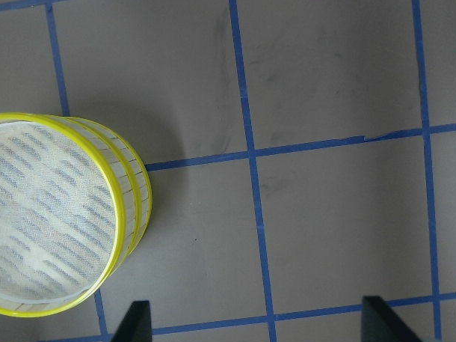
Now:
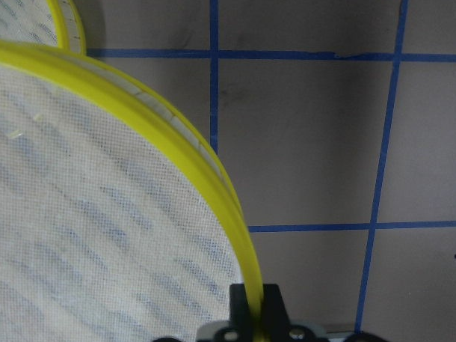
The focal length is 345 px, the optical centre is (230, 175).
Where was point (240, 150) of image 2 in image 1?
[287, 237]
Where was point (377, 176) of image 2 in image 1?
[430, 246]
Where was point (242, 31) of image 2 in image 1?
[274, 131]
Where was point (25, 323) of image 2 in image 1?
out of view
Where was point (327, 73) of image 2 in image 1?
[360, 155]
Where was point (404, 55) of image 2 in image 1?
[432, 127]
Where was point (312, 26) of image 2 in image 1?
[338, 116]
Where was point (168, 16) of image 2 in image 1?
[207, 128]
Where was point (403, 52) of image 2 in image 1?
[431, 125]
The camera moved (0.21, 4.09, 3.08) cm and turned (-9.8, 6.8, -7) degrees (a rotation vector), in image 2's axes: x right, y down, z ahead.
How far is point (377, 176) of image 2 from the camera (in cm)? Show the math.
Same point in image 1: (430, 246)
Lens distortion: small
Corrected for the turn = (430, 246) rotated by (9.8, -6.8, 7) degrees = (369, 203)
Disparity in y = 203 − 176 = 27 px
Pixels from centre = 203 − 175 = 28 px
Depth = (focal length × move down − pixels from centre × move ahead) / disparity = (345 × 4.09 − 28 × 3.08) / 27 = (1411.05 − 86.24) / 27 = 1324.81 / 27 = 49.1 cm
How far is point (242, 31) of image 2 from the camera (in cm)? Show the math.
Same point in image 1: (274, 131)
Lens distortion: small
Corrected for the turn = (274, 131) rotated by (9.8, -6.8, 7) degrees = (242, 73)
Disparity in y = 73 − 31 = 42 px
Pixels from centre = 73 − 175 = -102 px
Depth = (focal length × move down − pixels from centre × move ahead) / disparity = (345 × 4.09 − (-102) × 3.08) / 42 = (1411.05 − (-314.16)) / 42 = 1725.21 / 42 = 41.1 cm
